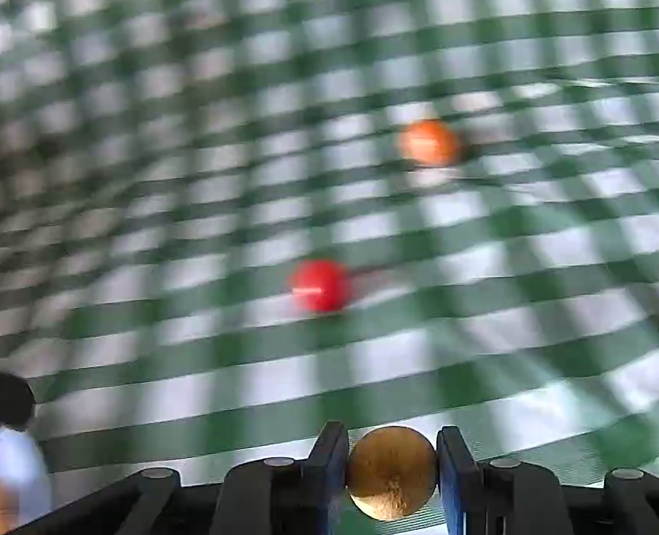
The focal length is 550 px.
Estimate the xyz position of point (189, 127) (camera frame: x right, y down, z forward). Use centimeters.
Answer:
(-14.3, -14.2, 53.9)

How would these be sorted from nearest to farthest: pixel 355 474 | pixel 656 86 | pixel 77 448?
pixel 355 474
pixel 77 448
pixel 656 86

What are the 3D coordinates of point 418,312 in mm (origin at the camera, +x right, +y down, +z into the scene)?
(49, 25, 299)

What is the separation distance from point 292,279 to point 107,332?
131 mm

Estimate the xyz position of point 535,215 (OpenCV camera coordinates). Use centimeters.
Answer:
(13.2, -3.5, 34.1)

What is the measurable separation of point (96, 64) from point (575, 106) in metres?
0.47

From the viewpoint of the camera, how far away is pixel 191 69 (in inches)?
20.68

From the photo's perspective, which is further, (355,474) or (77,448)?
(77,448)

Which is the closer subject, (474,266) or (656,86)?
(474,266)

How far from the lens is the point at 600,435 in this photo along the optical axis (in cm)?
20.9

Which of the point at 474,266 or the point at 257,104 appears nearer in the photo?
the point at 474,266

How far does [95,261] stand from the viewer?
0.42 metres

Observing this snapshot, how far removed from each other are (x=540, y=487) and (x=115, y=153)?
556 mm

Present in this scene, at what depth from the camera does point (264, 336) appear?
0.31 m

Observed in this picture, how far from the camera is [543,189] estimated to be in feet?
1.19

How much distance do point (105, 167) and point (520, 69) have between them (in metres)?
0.43

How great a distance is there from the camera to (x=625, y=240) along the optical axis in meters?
0.31

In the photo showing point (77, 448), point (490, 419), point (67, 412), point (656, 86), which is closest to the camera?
point (490, 419)

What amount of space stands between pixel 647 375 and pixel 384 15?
1.360 feet

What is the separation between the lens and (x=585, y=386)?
0.764 feet

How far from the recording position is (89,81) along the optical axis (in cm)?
52.6

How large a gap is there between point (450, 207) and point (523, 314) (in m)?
0.11

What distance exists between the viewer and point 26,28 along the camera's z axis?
50.0cm
